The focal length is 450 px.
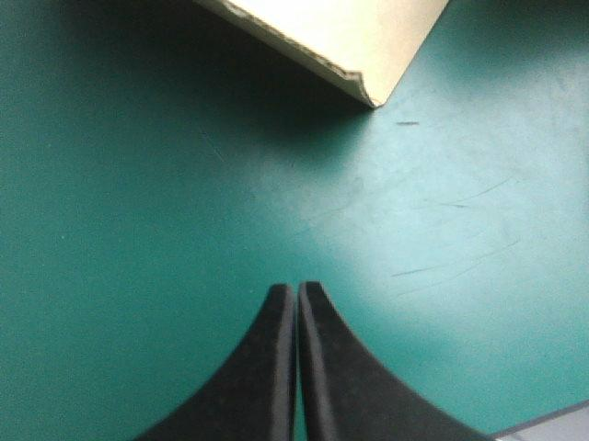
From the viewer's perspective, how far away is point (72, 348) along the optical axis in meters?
0.194

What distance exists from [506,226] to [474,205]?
0.015 meters

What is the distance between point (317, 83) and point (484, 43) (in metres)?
0.071

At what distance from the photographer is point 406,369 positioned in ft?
0.591

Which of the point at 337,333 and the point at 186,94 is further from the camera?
the point at 186,94

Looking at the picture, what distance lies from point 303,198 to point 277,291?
0.085 meters

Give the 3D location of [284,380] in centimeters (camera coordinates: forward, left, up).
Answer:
(7.5, 0.1, -3.0)

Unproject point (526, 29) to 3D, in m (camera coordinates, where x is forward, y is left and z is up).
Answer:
(0.189, -0.097, 0.069)

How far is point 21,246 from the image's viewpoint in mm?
200

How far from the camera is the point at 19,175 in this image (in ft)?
0.668

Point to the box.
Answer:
[368, 45]

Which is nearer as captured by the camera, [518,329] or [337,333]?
[337,333]

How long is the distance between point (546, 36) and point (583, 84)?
25 millimetres

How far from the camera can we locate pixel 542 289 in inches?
7.02

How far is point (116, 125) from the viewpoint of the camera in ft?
0.662

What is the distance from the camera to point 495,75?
0.188m

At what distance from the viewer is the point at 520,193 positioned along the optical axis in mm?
183
